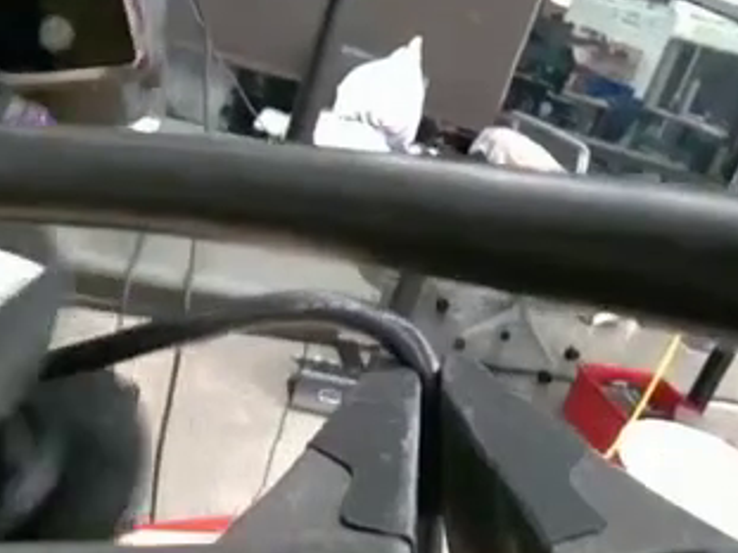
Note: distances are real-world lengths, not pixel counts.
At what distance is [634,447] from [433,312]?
207.3 cm

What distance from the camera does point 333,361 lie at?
274.8 cm

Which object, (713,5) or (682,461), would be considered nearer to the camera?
(682,461)

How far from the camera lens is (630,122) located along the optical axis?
3.887 m

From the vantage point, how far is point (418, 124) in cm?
324.1

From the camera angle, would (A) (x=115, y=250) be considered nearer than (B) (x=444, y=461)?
No

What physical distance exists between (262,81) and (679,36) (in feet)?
6.798

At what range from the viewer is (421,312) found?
11.725 feet

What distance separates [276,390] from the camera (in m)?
2.537

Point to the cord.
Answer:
(378, 326)

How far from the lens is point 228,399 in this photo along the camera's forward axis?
241.3 centimetres

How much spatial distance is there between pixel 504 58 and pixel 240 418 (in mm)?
2028

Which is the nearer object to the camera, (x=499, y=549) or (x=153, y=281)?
(x=499, y=549)

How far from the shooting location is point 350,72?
320.7 centimetres

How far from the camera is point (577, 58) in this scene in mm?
3702

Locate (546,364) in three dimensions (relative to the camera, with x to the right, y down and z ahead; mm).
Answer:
(785, 385, 3407)

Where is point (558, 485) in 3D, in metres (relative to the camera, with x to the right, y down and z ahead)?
(0.017, 0.018, 0.068)

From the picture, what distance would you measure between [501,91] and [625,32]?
752 millimetres
